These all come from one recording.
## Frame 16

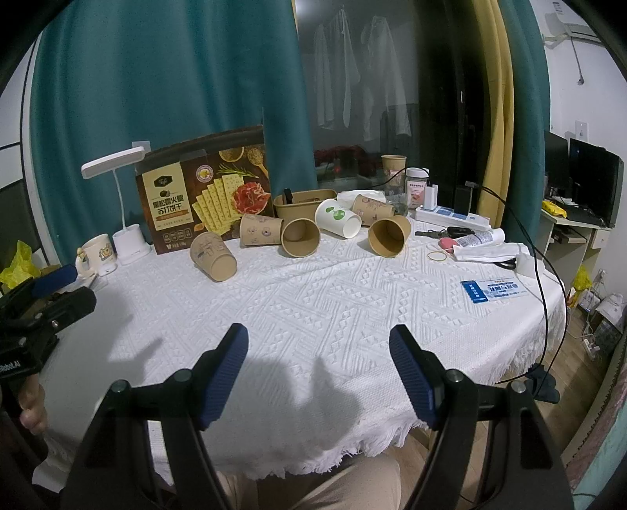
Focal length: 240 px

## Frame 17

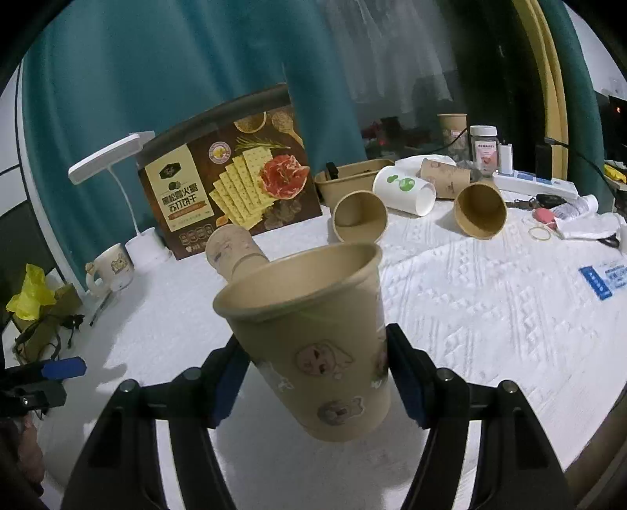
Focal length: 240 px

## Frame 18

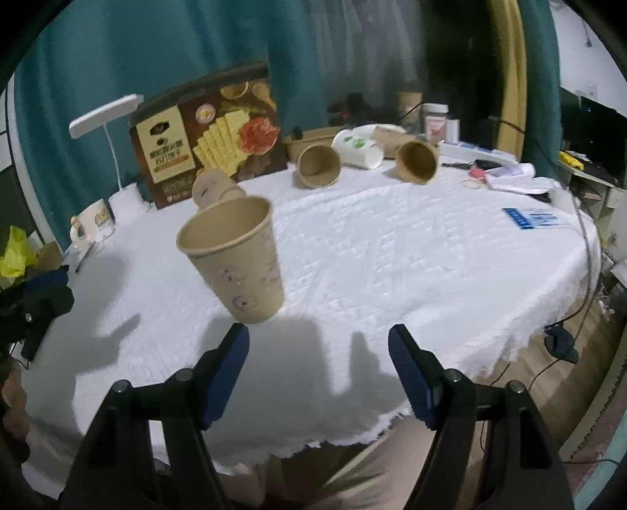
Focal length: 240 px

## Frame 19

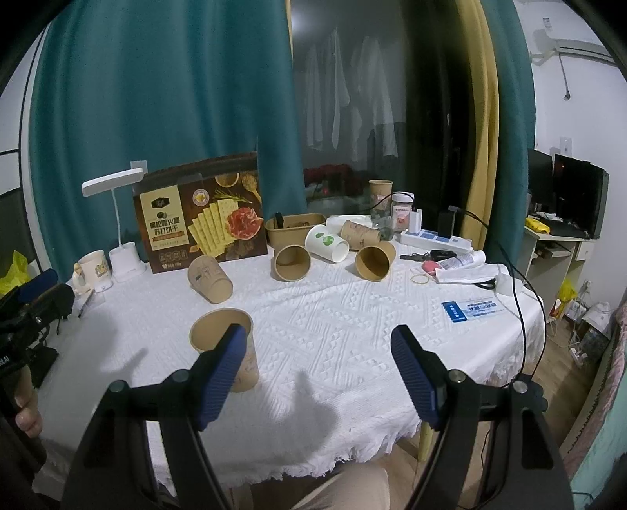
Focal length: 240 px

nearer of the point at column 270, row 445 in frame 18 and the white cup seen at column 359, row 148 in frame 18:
the point at column 270, row 445 in frame 18
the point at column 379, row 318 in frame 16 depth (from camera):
0.298 meters
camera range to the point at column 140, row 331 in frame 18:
0.194 meters
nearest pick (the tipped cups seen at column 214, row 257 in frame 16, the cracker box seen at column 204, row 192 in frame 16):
the tipped cups
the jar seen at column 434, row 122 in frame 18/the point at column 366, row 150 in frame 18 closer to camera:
the point at column 366, row 150 in frame 18
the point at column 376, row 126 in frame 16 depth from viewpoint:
1.154 meters
